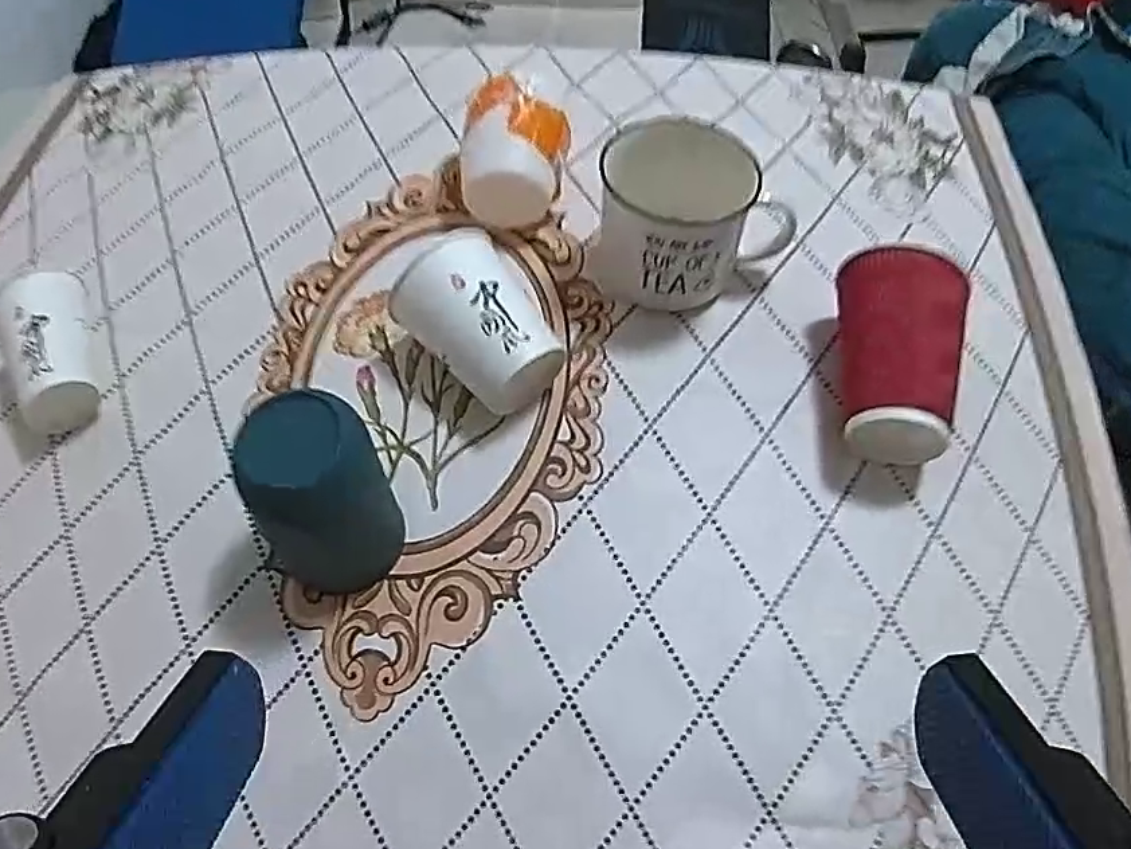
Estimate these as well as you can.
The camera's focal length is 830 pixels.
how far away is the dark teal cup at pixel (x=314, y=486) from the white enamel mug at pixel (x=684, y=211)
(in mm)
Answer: Straight line: 246mm.
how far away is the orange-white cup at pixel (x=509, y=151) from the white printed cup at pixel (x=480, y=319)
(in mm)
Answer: Straight line: 131mm.
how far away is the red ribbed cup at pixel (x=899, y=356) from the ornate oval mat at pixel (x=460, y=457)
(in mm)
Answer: Straight line: 246mm.
